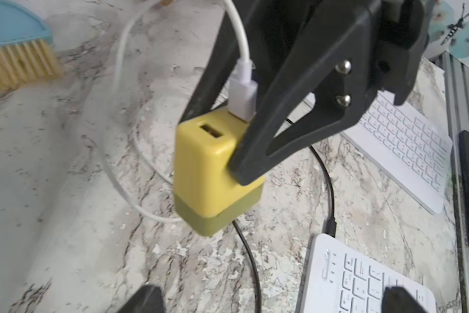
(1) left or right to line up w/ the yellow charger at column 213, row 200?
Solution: Left
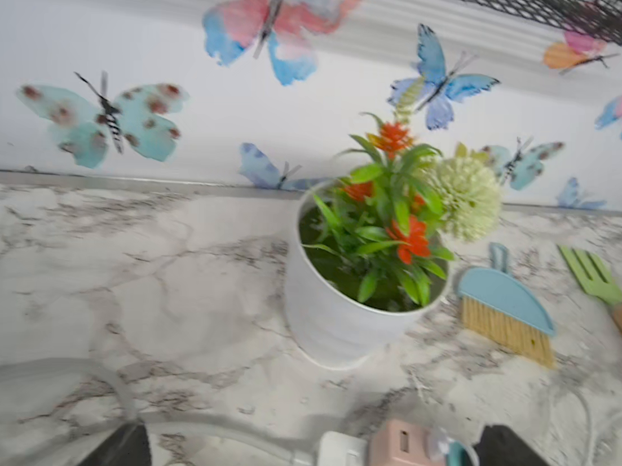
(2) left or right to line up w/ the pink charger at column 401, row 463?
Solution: Right
